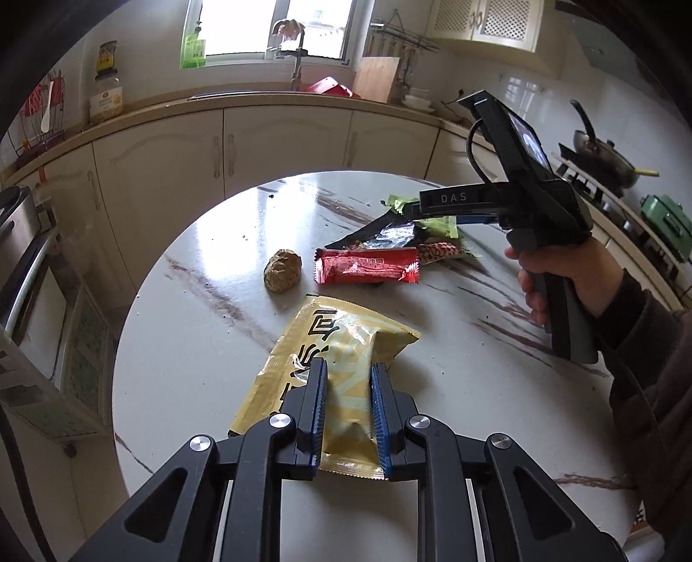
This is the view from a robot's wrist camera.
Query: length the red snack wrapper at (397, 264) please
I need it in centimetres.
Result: Roughly 8.0 cm.
